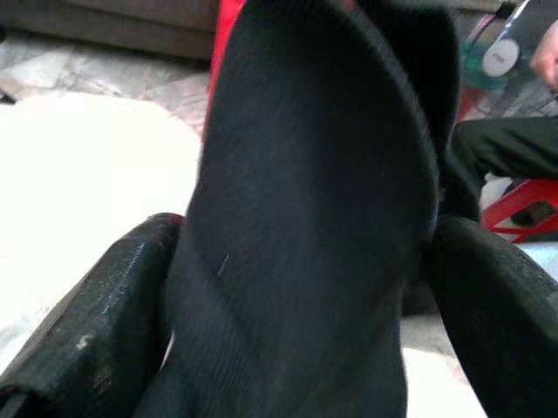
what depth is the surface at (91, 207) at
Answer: 89.2 centimeters
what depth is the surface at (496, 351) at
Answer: 6.6 centimeters
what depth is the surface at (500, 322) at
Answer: 6.6 centimeters
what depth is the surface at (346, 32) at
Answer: 6.5 centimeters
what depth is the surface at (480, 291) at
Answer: 7.3 centimeters
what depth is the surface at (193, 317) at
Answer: 6.4 centimeters
